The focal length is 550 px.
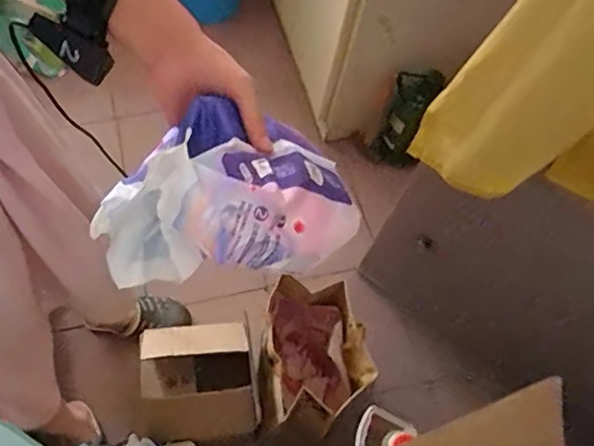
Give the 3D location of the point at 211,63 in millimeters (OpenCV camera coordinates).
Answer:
(-73, -134, 457)

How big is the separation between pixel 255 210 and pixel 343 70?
117.2cm

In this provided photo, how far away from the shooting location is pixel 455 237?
1.428m

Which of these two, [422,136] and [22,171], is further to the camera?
[422,136]

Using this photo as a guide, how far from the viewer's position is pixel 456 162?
82.6 cm

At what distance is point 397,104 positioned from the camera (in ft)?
4.742

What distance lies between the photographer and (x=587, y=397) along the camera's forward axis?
1183 mm

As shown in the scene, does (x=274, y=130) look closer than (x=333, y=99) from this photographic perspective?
Yes

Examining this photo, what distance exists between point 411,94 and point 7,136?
3.650 ft

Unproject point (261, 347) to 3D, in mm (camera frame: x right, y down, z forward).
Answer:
(-71, 239, 1057)

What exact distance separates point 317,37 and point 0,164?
124.7 cm

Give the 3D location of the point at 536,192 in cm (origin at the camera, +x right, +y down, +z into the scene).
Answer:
(49.5, -6.3, 126.6)

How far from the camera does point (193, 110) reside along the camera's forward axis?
0.452 meters

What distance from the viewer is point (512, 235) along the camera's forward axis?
1322 mm

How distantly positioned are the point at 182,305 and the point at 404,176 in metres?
0.693

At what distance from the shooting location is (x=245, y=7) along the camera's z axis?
1.814 metres

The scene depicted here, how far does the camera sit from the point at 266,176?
426 mm

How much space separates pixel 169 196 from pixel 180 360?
72.7 centimetres

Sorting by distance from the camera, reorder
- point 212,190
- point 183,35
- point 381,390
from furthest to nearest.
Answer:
point 381,390, point 183,35, point 212,190

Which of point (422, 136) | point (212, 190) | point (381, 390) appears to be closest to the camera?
point (212, 190)

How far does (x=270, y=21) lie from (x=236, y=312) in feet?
3.093

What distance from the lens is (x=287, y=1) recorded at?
5.362 ft

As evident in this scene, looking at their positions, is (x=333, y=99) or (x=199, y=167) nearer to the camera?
(x=199, y=167)
